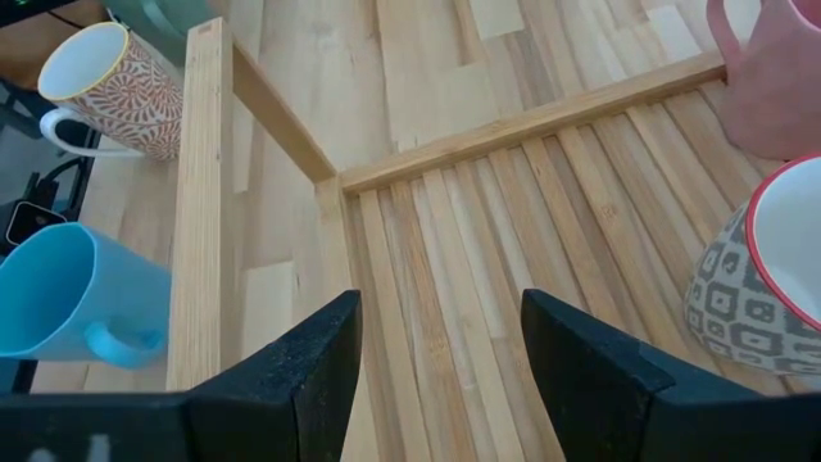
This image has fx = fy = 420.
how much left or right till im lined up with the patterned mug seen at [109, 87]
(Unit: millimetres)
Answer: Best guess: 248 millimetres to the left.
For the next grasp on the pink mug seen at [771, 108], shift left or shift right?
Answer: I'm going with right.
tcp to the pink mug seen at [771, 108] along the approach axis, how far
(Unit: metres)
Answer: It's 0.159 metres.
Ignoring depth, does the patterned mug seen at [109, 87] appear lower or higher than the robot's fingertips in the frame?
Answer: In the frame, the patterned mug seen at [109, 87] appears higher than the robot's fingertips.
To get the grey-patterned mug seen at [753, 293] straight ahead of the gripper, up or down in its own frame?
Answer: Go down.
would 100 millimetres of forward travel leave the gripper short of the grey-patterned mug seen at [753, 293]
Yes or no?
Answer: No
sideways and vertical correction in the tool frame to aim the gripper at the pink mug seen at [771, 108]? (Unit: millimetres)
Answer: Move 205 millimetres to the right and 40 millimetres up.
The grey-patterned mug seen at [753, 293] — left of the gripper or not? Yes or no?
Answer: No
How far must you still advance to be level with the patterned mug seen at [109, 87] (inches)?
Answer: Around 10.0 inches forward.
